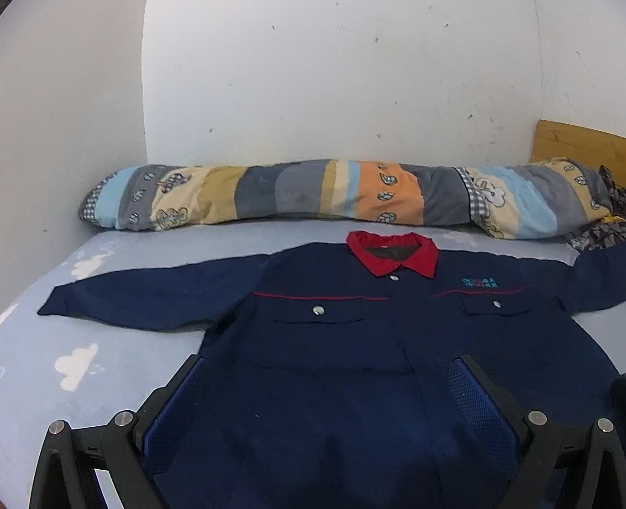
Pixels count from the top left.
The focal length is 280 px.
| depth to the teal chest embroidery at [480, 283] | 16.6 inches |
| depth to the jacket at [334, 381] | 10.5 inches |
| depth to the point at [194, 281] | 18.7 inches |
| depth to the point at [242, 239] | 26.0 inches |
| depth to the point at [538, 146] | 39.0 inches |
